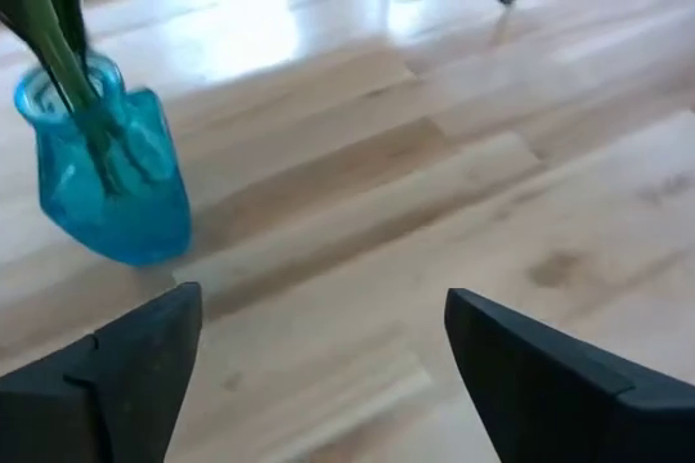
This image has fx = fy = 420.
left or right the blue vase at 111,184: left
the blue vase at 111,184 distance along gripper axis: 9.6 centimetres
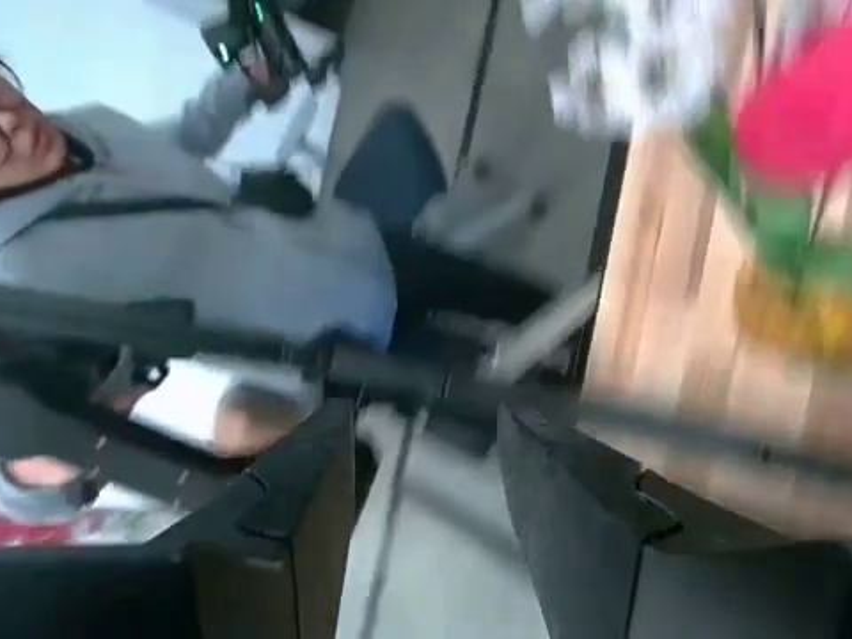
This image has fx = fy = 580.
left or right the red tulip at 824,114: right
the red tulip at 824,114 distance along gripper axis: 2.1 centimetres
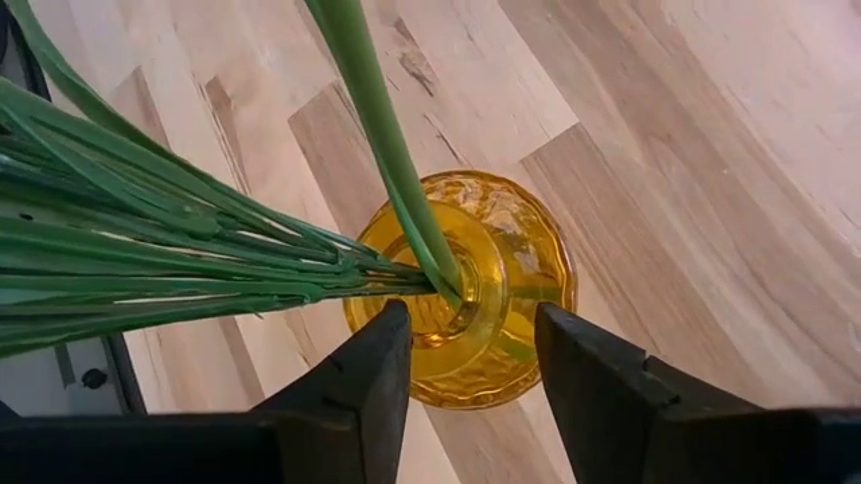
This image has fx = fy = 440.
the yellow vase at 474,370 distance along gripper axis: 1.0 centimetres
